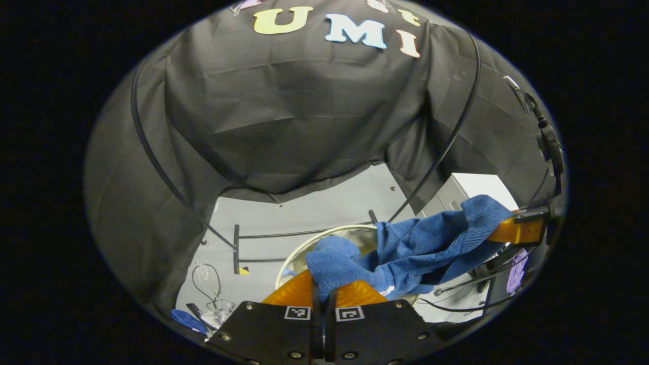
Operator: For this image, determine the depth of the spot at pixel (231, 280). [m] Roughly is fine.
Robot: 0.56 meters
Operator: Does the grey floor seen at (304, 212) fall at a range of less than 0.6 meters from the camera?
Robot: no
